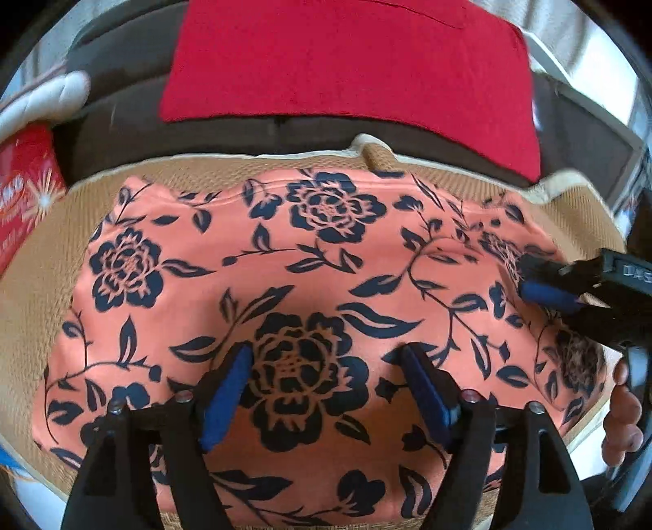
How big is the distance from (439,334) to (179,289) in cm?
14.9

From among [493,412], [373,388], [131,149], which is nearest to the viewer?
[493,412]

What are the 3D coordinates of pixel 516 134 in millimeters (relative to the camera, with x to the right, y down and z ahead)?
(418, -316, 353)

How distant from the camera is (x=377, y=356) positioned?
0.11m

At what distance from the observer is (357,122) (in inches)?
13.36

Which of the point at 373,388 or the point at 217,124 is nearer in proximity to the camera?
the point at 373,388

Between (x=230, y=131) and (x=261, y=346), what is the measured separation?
14.38 inches

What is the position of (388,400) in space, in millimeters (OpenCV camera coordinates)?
(29, 55, 101)

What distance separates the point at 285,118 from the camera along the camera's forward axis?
1.089 feet

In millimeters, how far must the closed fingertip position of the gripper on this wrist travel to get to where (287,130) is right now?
348

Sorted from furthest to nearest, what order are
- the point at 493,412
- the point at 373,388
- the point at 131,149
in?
1. the point at 131,149
2. the point at 373,388
3. the point at 493,412

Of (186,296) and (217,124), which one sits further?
(217,124)

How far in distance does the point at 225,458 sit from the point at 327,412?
5.1 cm

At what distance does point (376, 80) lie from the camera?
0.30 m

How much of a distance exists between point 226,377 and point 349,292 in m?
0.08

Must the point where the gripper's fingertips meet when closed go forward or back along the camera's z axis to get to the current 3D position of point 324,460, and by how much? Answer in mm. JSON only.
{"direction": "back", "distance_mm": 46}

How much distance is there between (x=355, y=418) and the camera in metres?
0.10

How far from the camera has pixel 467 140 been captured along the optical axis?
1.161ft

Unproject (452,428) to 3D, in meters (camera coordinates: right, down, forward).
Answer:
(0.042, 0.049, 0.063)

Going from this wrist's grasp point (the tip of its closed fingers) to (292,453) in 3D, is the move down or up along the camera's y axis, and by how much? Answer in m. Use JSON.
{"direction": "down", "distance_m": 0.039}

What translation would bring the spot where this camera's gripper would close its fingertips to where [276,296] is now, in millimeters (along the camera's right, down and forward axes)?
(-25, -25, 1)

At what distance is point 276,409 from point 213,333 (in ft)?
0.17

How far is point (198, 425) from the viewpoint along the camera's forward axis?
0.203 feet

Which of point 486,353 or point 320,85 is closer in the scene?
point 486,353

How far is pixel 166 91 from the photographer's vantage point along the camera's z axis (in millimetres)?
257

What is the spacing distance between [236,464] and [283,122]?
1.364ft

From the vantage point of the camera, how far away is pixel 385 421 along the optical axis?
9.6 centimetres
